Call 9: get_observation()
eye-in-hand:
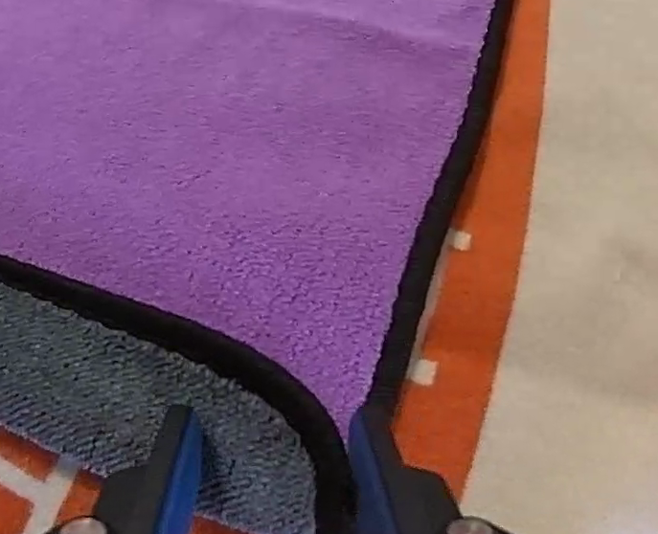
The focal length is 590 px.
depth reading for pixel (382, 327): 144 mm
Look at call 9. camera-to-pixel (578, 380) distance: 143 mm
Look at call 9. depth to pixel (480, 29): 196 mm
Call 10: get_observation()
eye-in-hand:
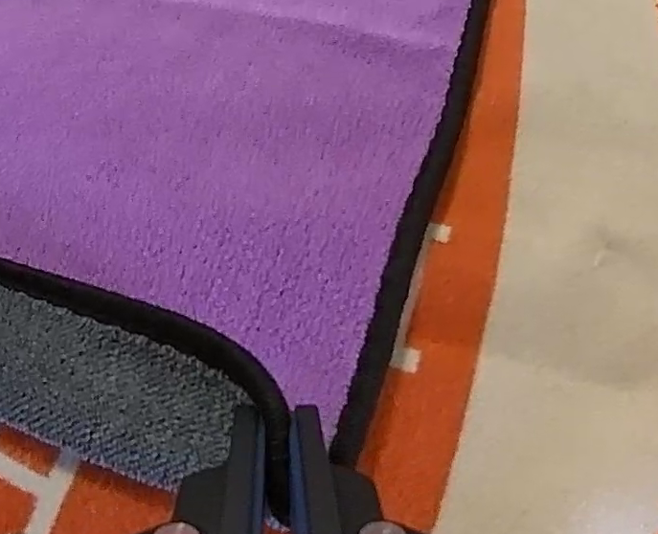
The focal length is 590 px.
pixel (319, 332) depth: 149 mm
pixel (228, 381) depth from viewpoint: 127 mm
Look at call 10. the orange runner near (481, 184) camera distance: 176 mm
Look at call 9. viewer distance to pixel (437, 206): 161 mm
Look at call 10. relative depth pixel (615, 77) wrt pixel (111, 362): 69 mm
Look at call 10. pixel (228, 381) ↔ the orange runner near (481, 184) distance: 99 mm
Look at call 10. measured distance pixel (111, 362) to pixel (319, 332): 53 mm
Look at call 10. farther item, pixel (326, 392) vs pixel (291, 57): pixel (291, 57)
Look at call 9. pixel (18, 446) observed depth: 133 mm
